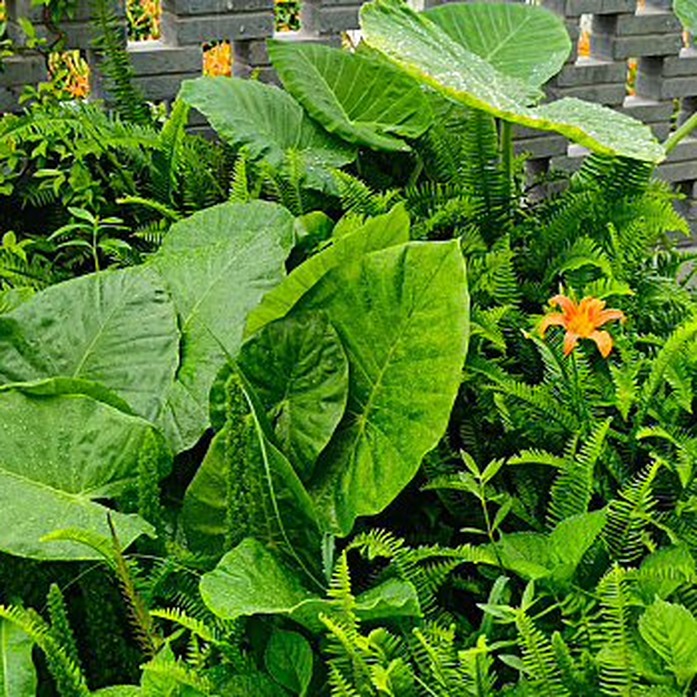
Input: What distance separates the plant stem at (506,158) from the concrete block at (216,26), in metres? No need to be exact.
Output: 0.8m
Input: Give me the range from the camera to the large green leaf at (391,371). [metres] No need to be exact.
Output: 2.0m
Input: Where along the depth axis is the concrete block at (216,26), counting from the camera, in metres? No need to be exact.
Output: 3.0m
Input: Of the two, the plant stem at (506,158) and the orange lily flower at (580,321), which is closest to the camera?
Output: the orange lily flower
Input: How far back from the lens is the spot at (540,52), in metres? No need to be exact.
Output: 2.7m
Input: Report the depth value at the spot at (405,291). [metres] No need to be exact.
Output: 2.0m
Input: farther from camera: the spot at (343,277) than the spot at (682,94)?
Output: no
